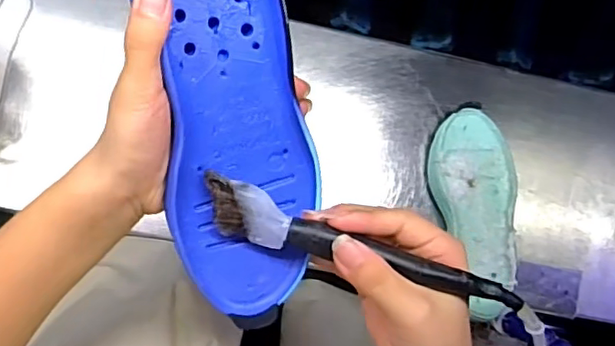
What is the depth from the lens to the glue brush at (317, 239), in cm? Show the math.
Edge pixels: (210, 198), (522, 308)
Physical size parallel to the image plane ≈ 17.7 cm
Apparent size = √((522 - 210)² + (308 - 198)²) = 331 px
Focal length ≈ 590 px
Distance from the camera = focal length × physical size / apparent size = 590 × 17.7 / 331 = 31.5 cm
